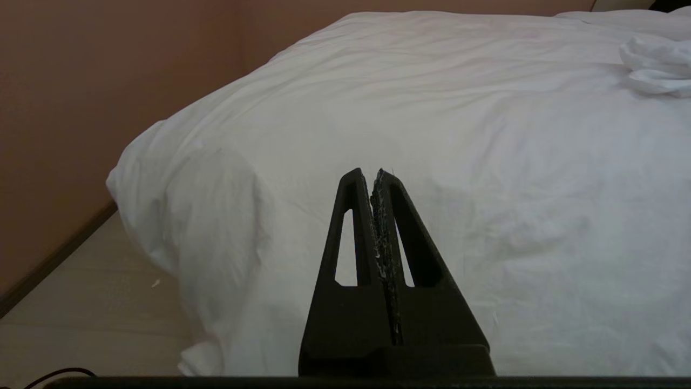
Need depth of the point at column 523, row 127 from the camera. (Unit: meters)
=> 0.480
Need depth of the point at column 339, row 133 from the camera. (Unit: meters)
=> 0.471
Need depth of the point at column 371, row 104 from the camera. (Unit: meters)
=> 0.513
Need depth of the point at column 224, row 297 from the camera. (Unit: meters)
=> 0.487
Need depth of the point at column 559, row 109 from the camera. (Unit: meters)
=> 0.510
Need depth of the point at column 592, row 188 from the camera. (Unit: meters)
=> 0.428
